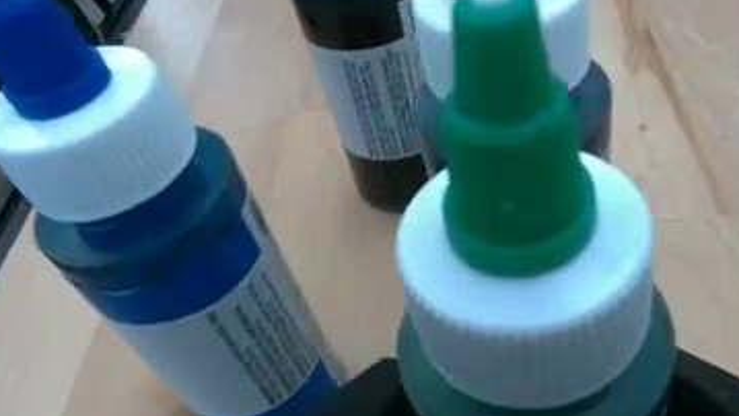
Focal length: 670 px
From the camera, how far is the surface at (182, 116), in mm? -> Roughly 114 millimeters.
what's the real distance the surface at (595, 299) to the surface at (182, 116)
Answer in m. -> The distance is about 0.076 meters.
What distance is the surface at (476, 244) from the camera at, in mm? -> It's roughly 68 millimeters from the lens.
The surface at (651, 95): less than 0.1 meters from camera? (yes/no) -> No
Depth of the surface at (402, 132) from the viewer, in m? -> The camera is 0.190 meters from the surface at (402, 132).
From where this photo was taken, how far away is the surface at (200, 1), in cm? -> Maybe 35.6 centimeters.
